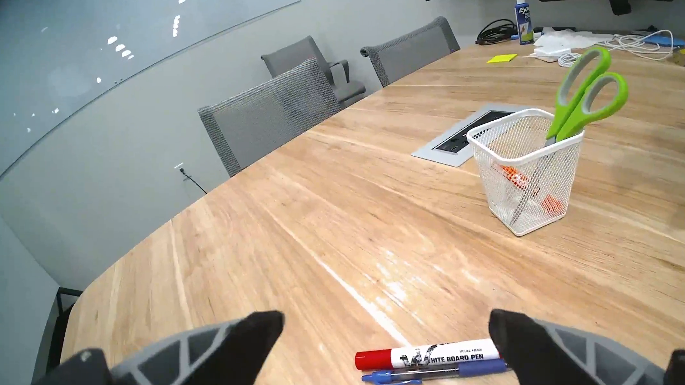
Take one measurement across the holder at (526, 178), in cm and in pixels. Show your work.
Actual size: about 13.6 cm
Edges: (518, 112), (551, 223)
Apparent size = sqrt((551 - 518)^2 + (223 - 112)^2) = 116 px
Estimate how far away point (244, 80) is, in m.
2.244
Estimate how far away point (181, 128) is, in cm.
209.4
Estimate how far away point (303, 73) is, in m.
1.029
